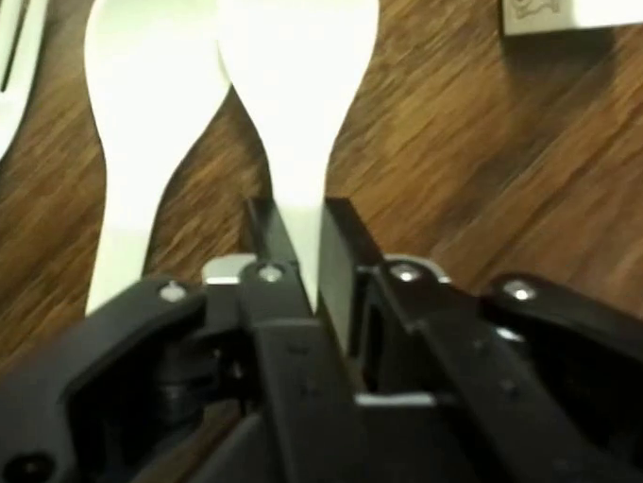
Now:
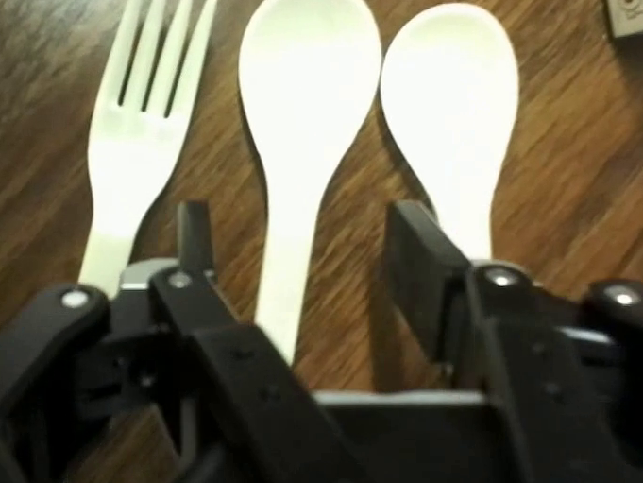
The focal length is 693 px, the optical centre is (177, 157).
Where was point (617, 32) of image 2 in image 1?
[507, 30]
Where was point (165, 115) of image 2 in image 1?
[1, 90]
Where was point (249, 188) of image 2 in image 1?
[93, 171]
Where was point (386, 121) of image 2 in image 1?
[248, 110]
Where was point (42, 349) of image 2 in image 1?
on the gripper
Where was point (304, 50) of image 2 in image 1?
[159, 28]
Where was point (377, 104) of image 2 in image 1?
[239, 91]
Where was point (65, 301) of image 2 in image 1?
on the gripper
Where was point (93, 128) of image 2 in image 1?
out of view
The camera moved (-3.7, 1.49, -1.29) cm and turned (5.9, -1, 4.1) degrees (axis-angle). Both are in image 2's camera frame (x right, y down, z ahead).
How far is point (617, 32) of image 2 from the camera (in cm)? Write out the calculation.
Match in image 1: (507, 30)
Lens distortion: small
Corrected for the turn = (507, 30) rotated by (-5.9, 1, -4.1) degrees = (509, 78)
Disparity in x = 509 - 617 = -108 px
Pixels from centre = 509 - 177 = 332 px
Depth = (focal length · move right - pixels from centre · move ahead) / disparity = (693 · (-3.7) - 332 · (-1.29)) / (-108) = (-2564.1 - (-428.28)) / (-108) = -2135.82 / (-108) = 19.8 cm
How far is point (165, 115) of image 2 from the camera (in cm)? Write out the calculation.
Match in image 1: (1, 90)
Lens distortion: small
Corrected for the turn = (1, 90) rotated by (-5.9, 1, -4.1) degrees = (13, 174)
Disparity in x = 13 - 165 = -152 px
Pixels from centre = 13 - 177 = -164 px
Depth = (focal length · move right - pixels from centre · move ahead) / disparity = (693 · (-3.7) - (-164) · (-1.29)) / (-152) = (-2564.1 - 211.56) / (-152) = -2775.66 / (-152) = 18.3 cm
